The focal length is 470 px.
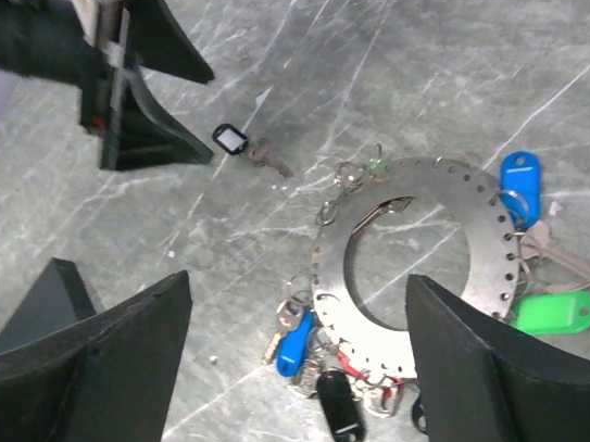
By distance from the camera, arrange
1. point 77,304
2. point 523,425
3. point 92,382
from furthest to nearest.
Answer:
1. point 77,304
2. point 92,382
3. point 523,425

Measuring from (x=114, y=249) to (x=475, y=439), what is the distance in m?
0.461

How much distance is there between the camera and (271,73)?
430mm

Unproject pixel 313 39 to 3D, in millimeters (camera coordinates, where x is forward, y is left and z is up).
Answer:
(411, -16, 158)

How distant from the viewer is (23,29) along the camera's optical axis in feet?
0.977

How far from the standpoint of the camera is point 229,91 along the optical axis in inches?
17.92

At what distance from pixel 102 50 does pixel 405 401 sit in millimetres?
284

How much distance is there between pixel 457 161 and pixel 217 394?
0.805ft

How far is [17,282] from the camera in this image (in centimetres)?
58.4

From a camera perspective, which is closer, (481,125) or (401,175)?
(481,125)

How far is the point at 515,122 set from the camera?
0.289m

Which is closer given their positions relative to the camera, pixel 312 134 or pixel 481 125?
pixel 481 125

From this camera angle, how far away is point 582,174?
258 millimetres

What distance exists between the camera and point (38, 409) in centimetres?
7.0

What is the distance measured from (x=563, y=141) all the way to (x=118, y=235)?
40.9 centimetres

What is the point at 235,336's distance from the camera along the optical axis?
36.8 cm

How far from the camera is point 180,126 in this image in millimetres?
352

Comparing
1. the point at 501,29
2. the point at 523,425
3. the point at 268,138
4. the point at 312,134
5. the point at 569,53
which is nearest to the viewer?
the point at 523,425

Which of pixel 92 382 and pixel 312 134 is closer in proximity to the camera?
pixel 92 382

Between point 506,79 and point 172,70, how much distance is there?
0.280 m

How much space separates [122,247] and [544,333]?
0.391 metres

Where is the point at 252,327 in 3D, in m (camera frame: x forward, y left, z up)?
(0.361, 0.032, -0.081)

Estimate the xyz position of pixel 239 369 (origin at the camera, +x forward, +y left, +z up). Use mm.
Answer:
(356, 41, -112)
